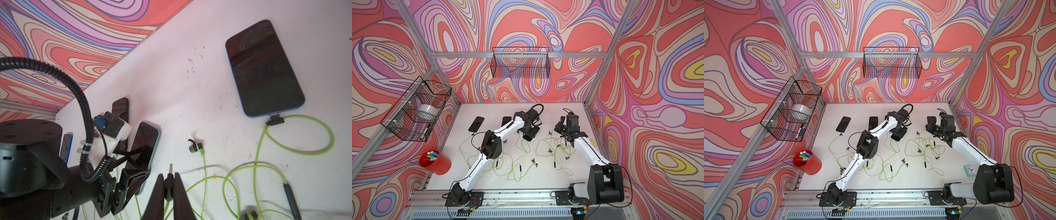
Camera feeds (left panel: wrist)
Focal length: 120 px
Q1. Quick one: depth of the dark plug at (x=168, y=183)?
1: 0.045 metres 2: 0.080 metres 3: 0.026 metres
A1. 2

